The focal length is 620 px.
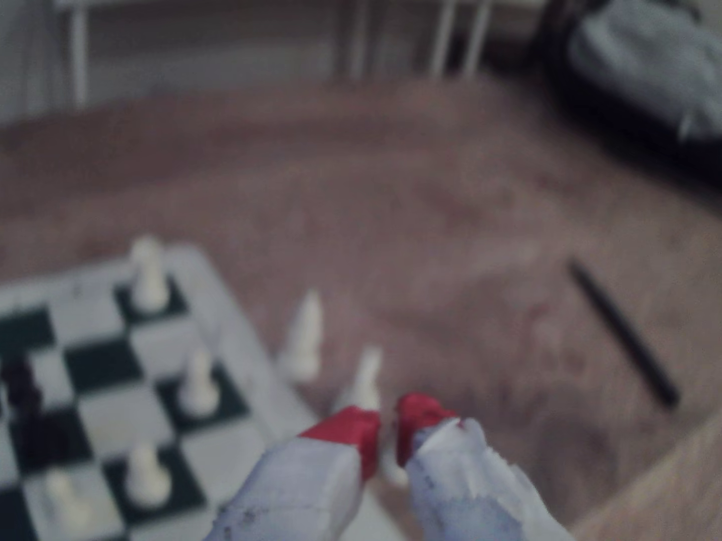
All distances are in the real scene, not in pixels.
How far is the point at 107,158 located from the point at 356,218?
0.615 feet

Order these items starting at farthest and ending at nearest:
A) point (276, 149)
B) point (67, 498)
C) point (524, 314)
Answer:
point (276, 149)
point (524, 314)
point (67, 498)

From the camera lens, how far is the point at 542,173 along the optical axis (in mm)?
512

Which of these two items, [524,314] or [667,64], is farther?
[667,64]

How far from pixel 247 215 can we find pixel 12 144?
21.8cm

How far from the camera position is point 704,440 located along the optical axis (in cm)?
28.6

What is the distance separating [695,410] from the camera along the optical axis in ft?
0.999

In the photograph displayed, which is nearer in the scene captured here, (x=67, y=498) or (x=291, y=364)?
(x=67, y=498)

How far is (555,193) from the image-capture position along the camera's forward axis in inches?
19.10

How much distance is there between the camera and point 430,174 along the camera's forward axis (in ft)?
1.535

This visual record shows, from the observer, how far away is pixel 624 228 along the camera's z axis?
460 mm

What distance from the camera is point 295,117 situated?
0.511 metres

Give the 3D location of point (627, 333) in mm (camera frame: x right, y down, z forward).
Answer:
(164, 38, 346)

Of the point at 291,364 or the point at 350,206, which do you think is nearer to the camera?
the point at 291,364

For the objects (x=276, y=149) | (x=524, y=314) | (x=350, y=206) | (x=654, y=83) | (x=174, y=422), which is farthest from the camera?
(x=654, y=83)

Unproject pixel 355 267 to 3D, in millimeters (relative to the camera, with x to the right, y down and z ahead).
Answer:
(-3, -2, 354)

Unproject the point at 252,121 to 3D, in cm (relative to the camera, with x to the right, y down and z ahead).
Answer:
(-8.9, -12.3, 49.3)

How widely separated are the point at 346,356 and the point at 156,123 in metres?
0.285

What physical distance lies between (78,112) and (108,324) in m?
0.276

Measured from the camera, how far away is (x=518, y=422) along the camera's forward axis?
0.920 ft

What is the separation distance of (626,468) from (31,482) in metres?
0.272

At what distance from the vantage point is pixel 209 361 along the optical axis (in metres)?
0.276

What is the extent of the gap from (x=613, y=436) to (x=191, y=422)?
0.205 m
